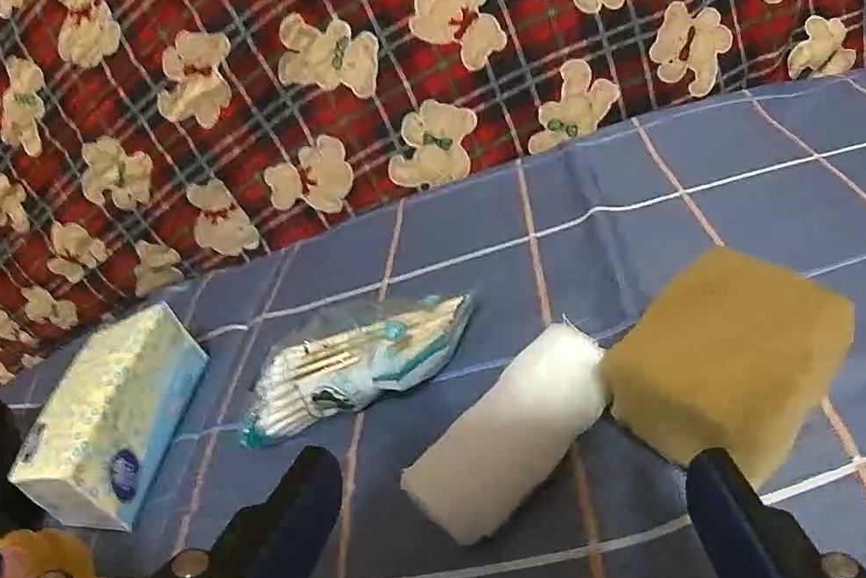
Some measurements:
estimated width of the white roll near (505,434): 33 mm
the tan sponge block near (731,351) or the tissue pack near (107,412) in front: the tan sponge block
true length of the white roll near (505,434): 78 mm
Euclidean distance the tissue pack near (107,412) to the tan sponge block near (731,351): 283 mm
range to the white roll near (505,434): 163 mm
